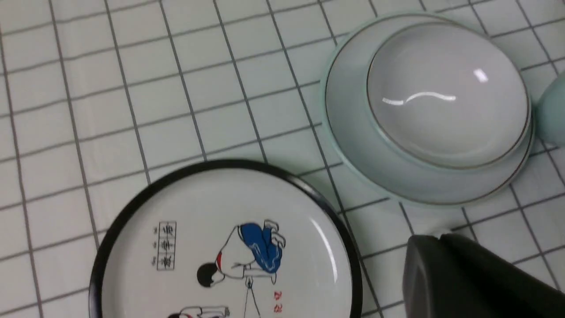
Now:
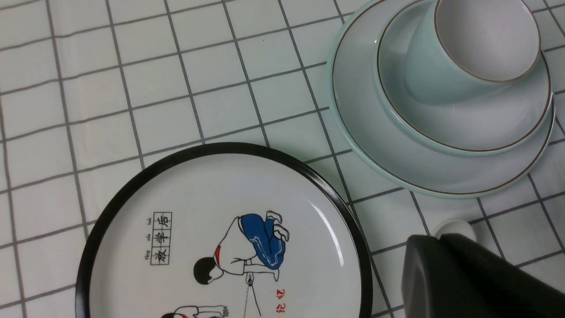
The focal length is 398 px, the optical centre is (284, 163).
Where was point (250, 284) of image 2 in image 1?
[250, 287]
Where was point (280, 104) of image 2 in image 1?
[276, 120]
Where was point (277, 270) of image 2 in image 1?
[274, 274]
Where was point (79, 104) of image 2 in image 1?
[87, 122]
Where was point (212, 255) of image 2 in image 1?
[214, 261]
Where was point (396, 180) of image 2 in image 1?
[384, 192]
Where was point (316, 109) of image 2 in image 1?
[310, 125]
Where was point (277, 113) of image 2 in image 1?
[274, 129]
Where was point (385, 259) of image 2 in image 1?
[375, 263]
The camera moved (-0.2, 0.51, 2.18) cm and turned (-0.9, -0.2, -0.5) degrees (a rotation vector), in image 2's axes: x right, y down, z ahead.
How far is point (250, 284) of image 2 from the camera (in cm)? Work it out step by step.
Same point in image 1: (250, 287)
Lens distortion: small
With the camera's turn undone = (250, 287) rotated by (0.9, 0.2, 0.5) degrees = (251, 280)
Shift in y = 280 - 284 = -4 px, too small to triangulate
Depth ~ 27.4 cm
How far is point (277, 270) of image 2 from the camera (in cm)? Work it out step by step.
Same point in image 1: (274, 274)
Lens distortion: small
With the camera's turn undone = (274, 274) rotated by (0.9, 0.2, 0.5) degrees = (274, 267)
Shift in x = 274 - 277 = -3 px, too small to triangulate
Depth ~ 27.7 cm
